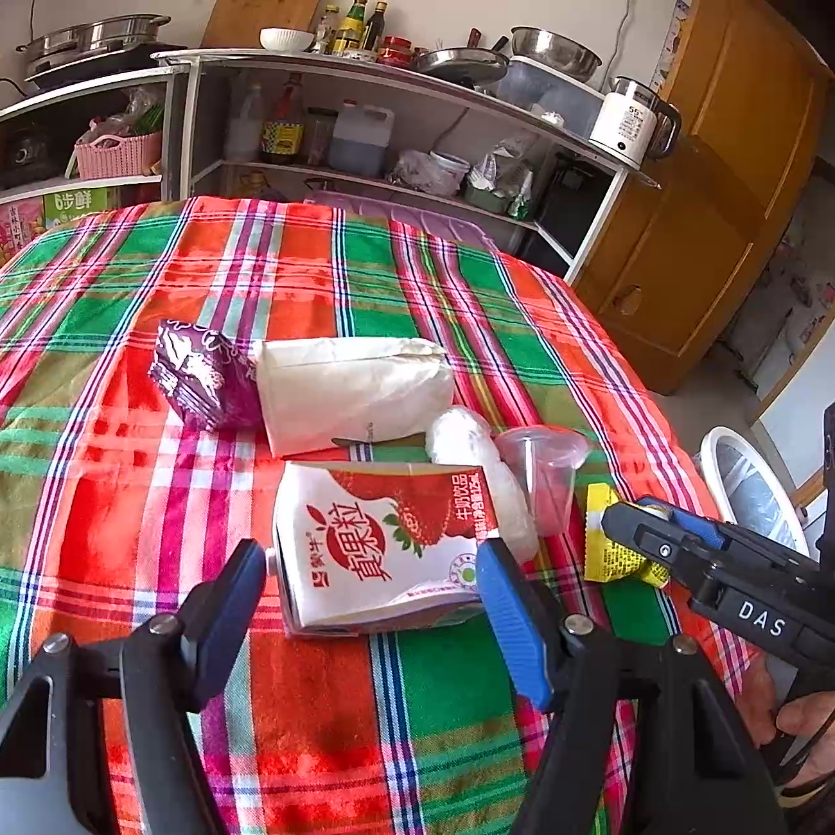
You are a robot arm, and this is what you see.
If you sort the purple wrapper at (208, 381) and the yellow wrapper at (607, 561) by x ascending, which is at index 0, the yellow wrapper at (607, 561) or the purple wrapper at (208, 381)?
the purple wrapper
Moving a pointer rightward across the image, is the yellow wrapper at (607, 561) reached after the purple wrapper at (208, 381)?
yes
